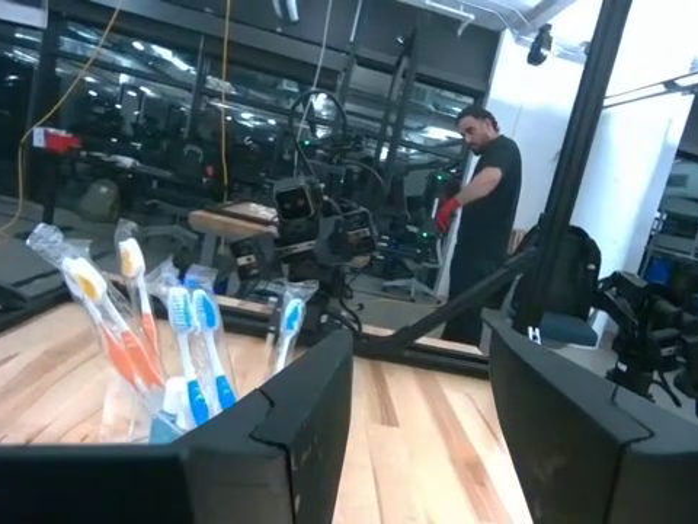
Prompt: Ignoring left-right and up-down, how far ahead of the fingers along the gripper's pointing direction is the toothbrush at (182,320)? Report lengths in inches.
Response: 7.5 inches

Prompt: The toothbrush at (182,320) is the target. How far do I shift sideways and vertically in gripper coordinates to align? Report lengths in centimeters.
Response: 14.7 centimeters left, then 8.8 centimeters down

